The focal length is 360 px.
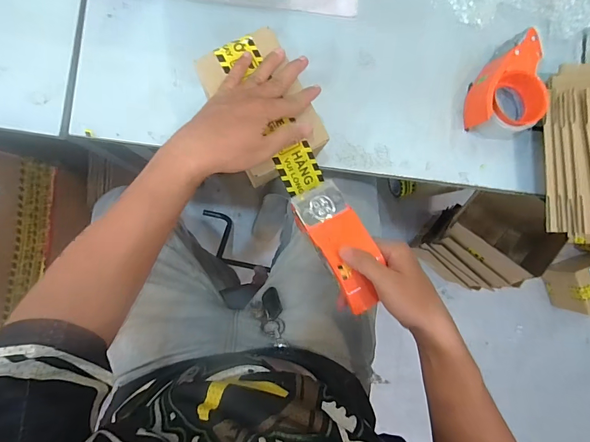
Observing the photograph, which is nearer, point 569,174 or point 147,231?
point 147,231

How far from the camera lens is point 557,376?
4.590 feet

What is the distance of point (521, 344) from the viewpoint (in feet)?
4.570

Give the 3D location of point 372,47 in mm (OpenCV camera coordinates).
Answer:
(115, -259, 537)

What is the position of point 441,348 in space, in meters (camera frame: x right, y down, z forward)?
(0.149, 0.129, 0.364)

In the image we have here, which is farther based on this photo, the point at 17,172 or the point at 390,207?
the point at 390,207

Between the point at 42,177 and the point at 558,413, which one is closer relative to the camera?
the point at 42,177

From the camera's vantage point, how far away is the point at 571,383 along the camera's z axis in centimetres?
139.7

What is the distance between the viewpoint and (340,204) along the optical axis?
41.7cm

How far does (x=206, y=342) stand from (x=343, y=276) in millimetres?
223

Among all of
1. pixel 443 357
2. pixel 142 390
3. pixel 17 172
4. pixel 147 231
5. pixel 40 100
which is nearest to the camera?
pixel 147 231

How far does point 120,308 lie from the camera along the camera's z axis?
1.114 ft

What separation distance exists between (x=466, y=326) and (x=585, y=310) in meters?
0.385

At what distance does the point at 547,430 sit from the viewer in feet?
4.596

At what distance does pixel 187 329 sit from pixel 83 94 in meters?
0.357

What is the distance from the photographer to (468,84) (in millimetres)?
555

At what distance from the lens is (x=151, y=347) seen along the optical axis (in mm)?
494

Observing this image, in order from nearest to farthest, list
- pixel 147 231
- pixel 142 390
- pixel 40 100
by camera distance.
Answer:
pixel 147 231 → pixel 142 390 → pixel 40 100

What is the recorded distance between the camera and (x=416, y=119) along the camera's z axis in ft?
1.790

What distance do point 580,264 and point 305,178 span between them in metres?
1.452

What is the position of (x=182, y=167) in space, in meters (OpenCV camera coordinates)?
(-0.107, -0.051, 0.340)

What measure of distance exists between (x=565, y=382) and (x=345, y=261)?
1.543 meters

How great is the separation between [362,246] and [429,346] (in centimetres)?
12.4
